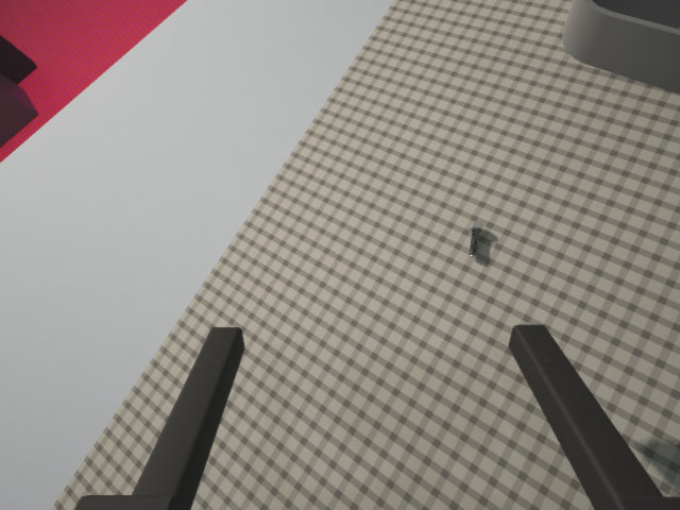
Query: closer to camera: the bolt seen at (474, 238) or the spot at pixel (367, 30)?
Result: The bolt seen at (474, 238).
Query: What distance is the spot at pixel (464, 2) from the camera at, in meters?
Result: 0.265 m.
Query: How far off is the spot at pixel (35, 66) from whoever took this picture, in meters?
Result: 1.769 m.
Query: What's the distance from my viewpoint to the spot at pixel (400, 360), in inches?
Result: 8.0 in.
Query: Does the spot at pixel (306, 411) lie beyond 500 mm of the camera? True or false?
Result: False.
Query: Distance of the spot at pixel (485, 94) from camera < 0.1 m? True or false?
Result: False.
